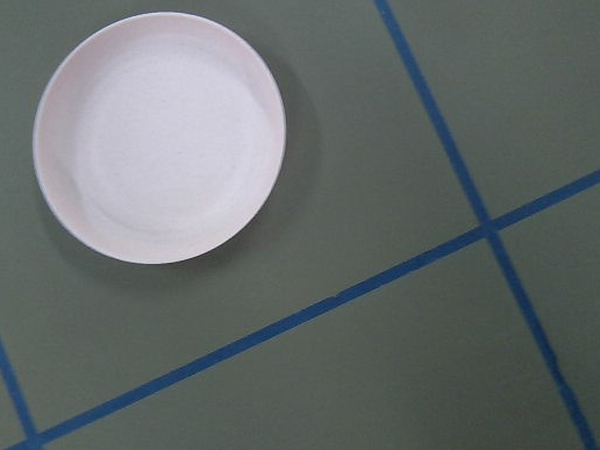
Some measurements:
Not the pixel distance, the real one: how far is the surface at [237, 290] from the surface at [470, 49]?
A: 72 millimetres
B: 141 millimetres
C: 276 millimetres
C
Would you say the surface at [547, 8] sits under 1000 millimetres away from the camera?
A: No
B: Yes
B
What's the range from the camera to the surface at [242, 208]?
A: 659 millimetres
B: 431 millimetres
B
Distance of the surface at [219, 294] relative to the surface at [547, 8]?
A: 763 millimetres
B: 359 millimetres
B
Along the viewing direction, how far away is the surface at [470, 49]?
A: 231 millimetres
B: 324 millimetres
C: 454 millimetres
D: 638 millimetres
C
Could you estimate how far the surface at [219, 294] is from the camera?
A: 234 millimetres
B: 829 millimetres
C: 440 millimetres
C
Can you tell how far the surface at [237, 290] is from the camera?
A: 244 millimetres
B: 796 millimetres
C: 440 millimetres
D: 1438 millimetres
C
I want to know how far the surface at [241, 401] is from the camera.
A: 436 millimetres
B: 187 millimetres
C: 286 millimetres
A
